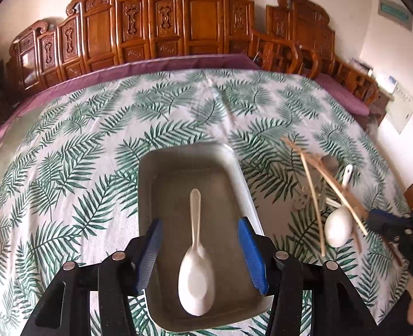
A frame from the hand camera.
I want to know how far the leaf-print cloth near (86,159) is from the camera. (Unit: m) 0.28 m
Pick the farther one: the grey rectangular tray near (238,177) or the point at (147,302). the grey rectangular tray near (238,177)
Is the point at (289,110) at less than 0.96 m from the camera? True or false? true
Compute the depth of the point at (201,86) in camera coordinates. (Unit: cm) 45 cm
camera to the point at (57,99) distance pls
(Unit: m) 0.45 m
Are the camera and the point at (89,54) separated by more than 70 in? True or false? false
